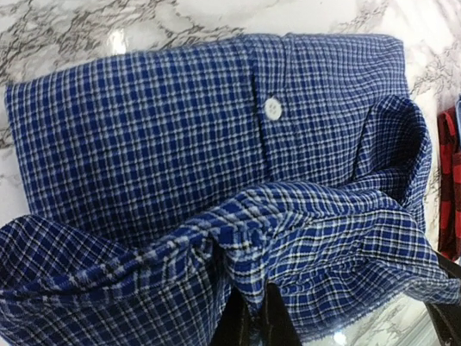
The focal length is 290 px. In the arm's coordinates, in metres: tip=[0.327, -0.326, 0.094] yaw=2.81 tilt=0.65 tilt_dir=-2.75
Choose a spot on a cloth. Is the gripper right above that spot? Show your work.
Cloth: pixel (172, 195)
Where the gripper would land: (186, 232)
Gap right in the image ≈ -0.013 m
Gap up in the image ≈ 0.027 m
Image right, in the arm's axes = (cos(yaw), sin(yaw)) = (cos(2.81), sin(2.81)) = (-0.946, 0.326)
Image up, in the arm's axes = (-sin(yaw), cos(yaw)) = (-0.326, -0.946)
Move = gap right * image right + gap up * image up = -0.013 * (-0.946, 0.326) + 0.027 * (-0.326, -0.946) = (0.003, -0.030) m
Goal = tip + move = (0.327, -0.326) + (0.003, -0.030) = (0.330, -0.356) m
Distance to move = sqrt(0.003^2 + (-0.030)^2) = 0.030 m
Lined up (within 0.02 m)? 0.030 >= 0.02, so no
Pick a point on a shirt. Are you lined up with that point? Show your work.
Shirt: pixel (451, 217)
Where the gripper would land: (186, 232)
Gap right in the image ≈ 0.333 m
Gap up in the image ≈ -0.050 m (measured parallel to the ground, though from here the point appears above the landing spot)
Image right, in the arm's axes = (cos(yaw), sin(yaw)) = (cos(2.81), sin(2.81)) = (-0.946, 0.326)
Image up, in the arm's axes = (-sin(yaw), cos(yaw)) = (-0.326, -0.946)
Move = gap right * image right + gap up * image up = 0.333 * (-0.946, 0.326) + (-0.050) * (-0.326, -0.946) = (-0.299, 0.156) m
Goal = tip + move = (0.327, -0.326) + (-0.299, 0.156) = (0.028, -0.170) m
Distance to move = sqrt((-0.299)^2 + 0.156^2) = 0.337 m
Lined up (within 0.02 m)? 0.337 >= 0.02, so no
